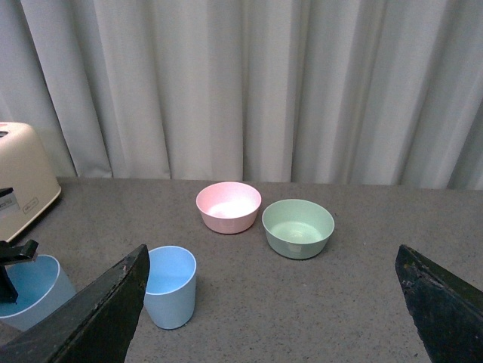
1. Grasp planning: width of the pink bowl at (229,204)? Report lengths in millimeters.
114 mm
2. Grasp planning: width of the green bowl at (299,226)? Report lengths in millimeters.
116 mm
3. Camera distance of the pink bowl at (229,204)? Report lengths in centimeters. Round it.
61 cm
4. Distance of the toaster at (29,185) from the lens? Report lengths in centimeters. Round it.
55 cm
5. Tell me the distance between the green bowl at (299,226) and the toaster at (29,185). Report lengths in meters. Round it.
0.50 m
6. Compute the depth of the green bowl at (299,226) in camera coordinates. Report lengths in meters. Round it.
0.55 m
